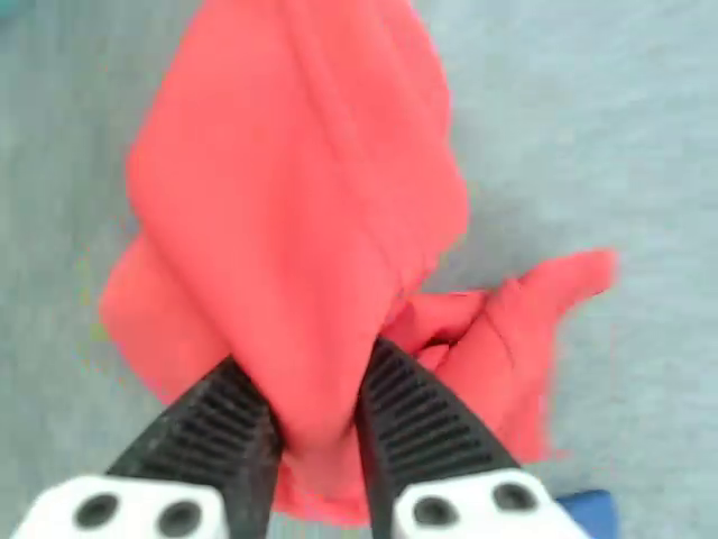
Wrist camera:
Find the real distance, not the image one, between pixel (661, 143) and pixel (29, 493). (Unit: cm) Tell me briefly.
Estimated: 33.8 centimetres.

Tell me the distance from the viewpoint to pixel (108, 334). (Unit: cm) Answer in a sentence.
Its depth is about 22.4 centimetres.

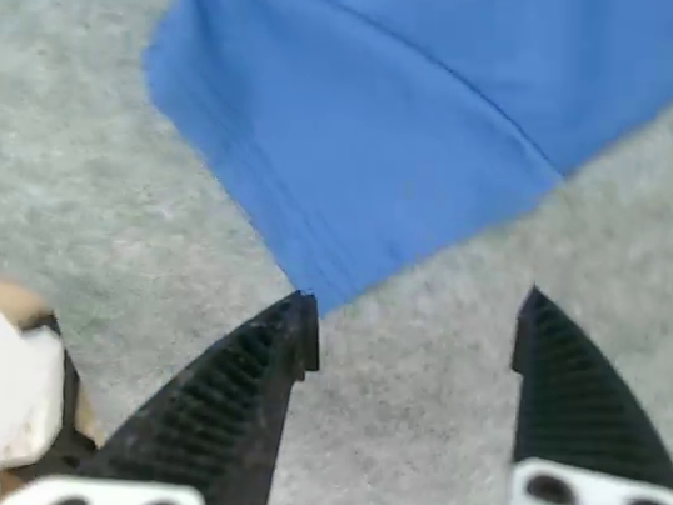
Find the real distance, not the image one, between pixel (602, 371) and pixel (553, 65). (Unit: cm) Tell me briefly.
Estimated: 11.5 centimetres.

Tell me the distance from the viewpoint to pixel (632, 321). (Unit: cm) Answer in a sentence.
Its depth is about 22.5 centimetres.

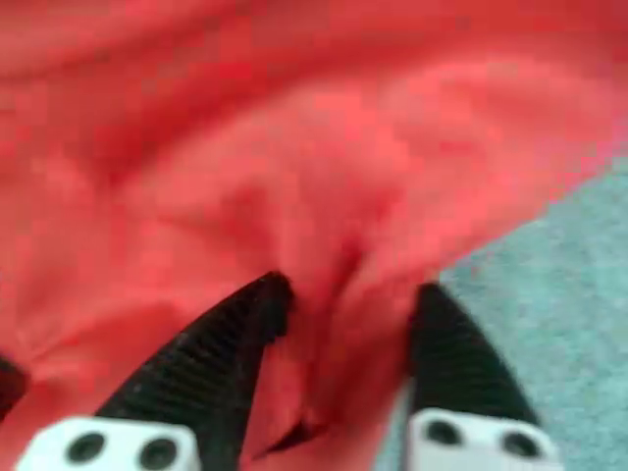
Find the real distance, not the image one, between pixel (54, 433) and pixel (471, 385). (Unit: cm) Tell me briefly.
Estimated: 7.6 centimetres.

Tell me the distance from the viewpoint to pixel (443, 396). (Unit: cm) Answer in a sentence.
Its depth is about 8.6 centimetres.

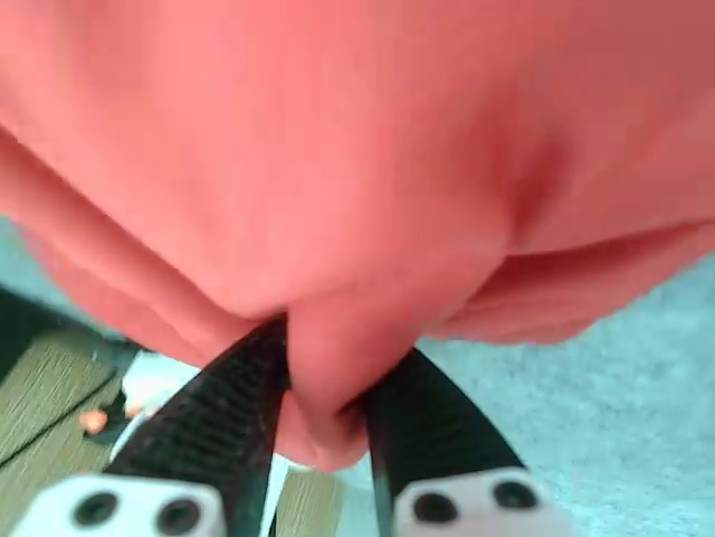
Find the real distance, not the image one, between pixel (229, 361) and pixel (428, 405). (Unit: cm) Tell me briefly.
Estimated: 4.3 centimetres.

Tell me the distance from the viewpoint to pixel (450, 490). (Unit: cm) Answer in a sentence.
Its depth is about 7.7 centimetres.

